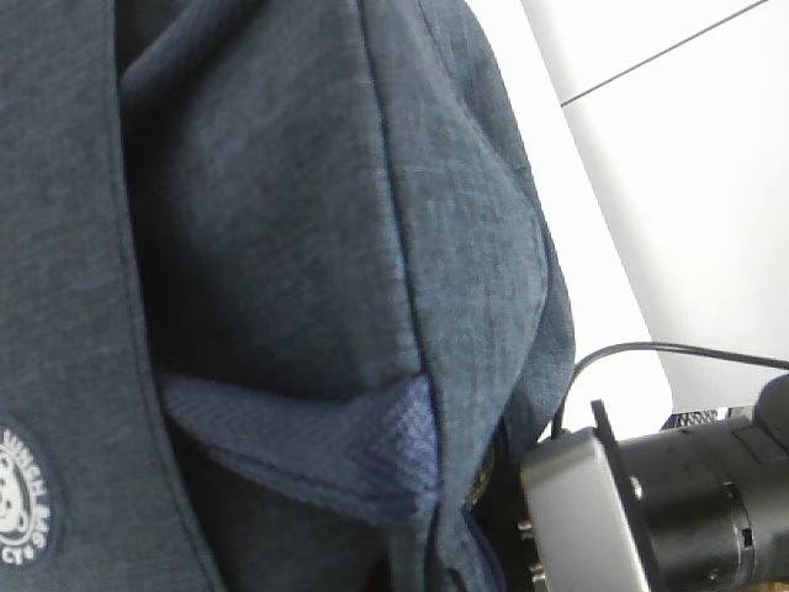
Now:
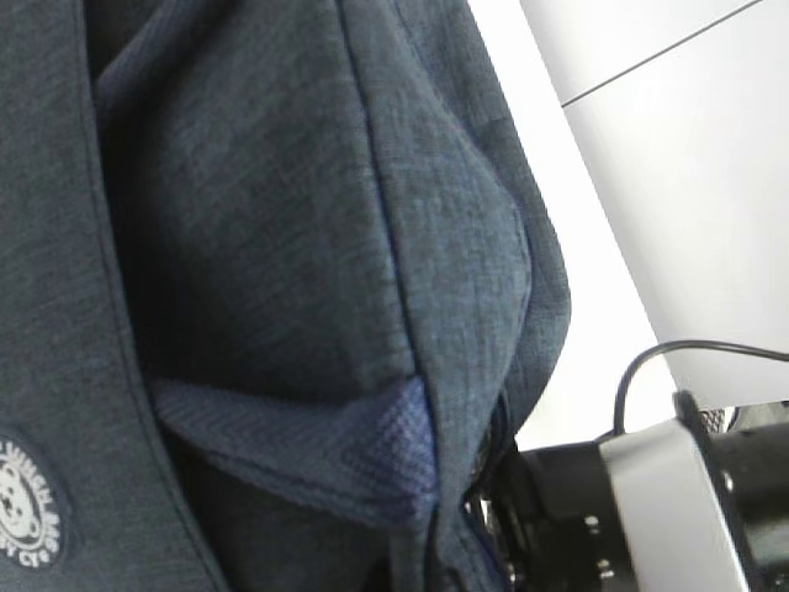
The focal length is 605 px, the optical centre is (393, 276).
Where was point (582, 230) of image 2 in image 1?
[580, 230]
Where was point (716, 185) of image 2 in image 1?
[715, 188]
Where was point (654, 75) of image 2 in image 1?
[654, 76]
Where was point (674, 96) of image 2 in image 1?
[675, 97]
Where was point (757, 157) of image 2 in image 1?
[757, 160]
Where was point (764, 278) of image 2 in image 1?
[762, 281]
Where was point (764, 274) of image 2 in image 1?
[762, 278]
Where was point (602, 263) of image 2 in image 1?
[599, 264]
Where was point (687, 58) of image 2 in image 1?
[688, 59]
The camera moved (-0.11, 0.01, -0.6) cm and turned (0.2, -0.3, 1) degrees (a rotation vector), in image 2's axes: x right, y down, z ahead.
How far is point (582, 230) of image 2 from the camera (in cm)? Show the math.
Match in image 1: (580, 230)
Lens distortion: small
With the camera's turn undone = (580, 230) rotated by (-0.2, 0.3, -1) degrees = (583, 229)
Parallax in x = 583 − 582 = 1 px, too small to triangulate
Depth by eye ≈ 66.9 cm
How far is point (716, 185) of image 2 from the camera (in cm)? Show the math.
Match in image 1: (715, 188)
Lens distortion: small
With the camera's turn undone = (715, 188) rotated by (-0.2, 0.3, -1) degrees = (717, 184)
Parallax in x = 717 − 716 = 1 px, too small to triangulate
Depth by eye ≈ 64.8 cm
